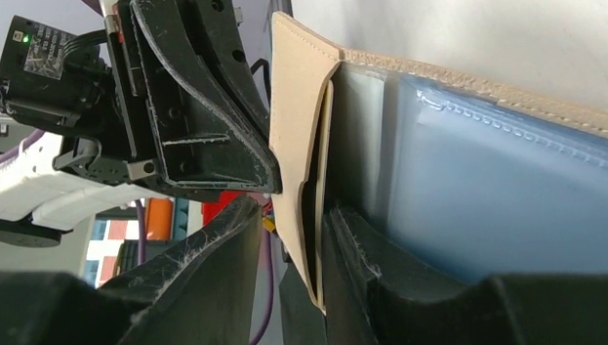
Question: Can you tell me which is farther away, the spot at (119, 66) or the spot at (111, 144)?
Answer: I'd go with the spot at (111, 144).

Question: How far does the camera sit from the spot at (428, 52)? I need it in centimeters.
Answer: Looks like 18.6cm.

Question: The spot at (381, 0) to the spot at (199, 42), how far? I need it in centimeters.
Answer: About 10.6cm, straight-line.

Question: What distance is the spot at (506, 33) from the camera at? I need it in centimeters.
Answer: It's 13.9cm away.

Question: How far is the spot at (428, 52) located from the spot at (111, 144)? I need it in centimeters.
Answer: About 24.3cm.

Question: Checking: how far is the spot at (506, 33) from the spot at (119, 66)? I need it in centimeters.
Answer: About 18.6cm apart.

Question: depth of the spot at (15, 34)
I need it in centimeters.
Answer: The spot at (15, 34) sits about 24.8cm away.

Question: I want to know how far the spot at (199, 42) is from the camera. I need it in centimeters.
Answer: About 22.0cm.

